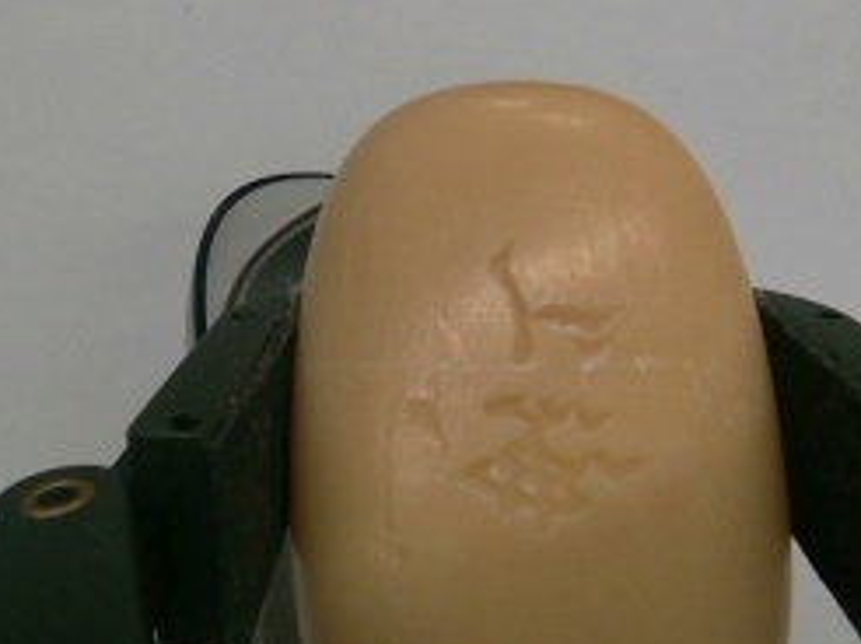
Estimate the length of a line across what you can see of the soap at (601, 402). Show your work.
Real size ≈ 5.3 cm
Edges: (295, 402), (771, 402)
Size in pixels = 771 - 295 = 476 px
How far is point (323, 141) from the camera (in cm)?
23.3
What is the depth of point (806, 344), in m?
0.08
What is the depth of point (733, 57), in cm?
25.8
